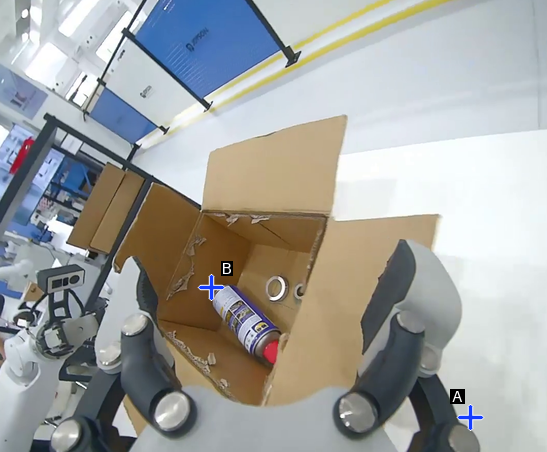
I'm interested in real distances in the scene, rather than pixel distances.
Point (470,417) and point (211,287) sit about 44.9 cm from each other.
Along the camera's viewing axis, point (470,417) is 25.3 cm out.
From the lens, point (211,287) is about 52.7 cm away.
